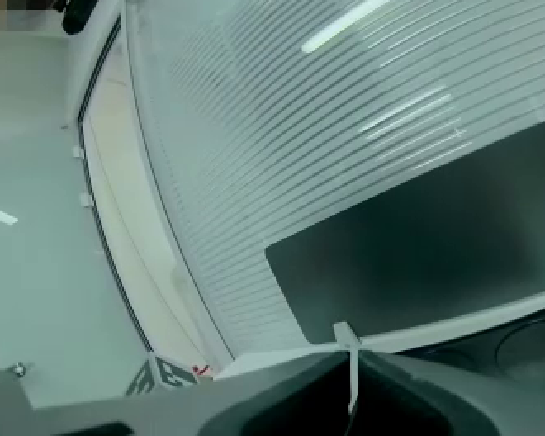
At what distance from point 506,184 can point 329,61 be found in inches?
14.55

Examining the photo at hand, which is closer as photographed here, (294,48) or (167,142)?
(294,48)

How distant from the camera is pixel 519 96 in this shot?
0.736 feet

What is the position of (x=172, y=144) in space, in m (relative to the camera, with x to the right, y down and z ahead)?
(-0.309, -0.220, 0.769)

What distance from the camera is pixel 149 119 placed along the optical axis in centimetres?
85.4

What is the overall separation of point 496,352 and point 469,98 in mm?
353

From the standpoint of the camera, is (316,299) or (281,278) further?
(281,278)

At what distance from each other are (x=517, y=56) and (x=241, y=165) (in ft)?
1.872

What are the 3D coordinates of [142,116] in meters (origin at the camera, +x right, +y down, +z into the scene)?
(-0.481, -0.359, 0.885)

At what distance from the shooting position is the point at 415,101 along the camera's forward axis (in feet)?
1.084

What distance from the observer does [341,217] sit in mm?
406

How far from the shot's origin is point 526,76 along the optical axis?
0.694 feet

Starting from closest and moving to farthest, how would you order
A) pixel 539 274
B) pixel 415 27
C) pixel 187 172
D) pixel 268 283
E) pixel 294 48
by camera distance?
pixel 539 274 → pixel 415 27 → pixel 294 48 → pixel 268 283 → pixel 187 172

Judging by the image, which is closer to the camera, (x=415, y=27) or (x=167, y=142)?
(x=415, y=27)

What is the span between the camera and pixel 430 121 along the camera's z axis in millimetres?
320

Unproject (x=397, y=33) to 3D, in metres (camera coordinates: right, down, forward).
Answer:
(0.186, -0.318, 0.330)

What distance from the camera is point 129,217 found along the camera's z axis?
172.6 cm

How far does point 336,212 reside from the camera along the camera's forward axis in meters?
0.448

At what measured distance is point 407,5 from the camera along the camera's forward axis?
308 mm

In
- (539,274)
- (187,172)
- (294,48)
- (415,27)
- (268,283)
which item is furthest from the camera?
(187,172)

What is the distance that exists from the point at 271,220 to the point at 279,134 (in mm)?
181

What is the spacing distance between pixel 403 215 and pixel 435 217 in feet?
0.158

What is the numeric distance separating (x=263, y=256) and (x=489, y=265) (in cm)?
46.1
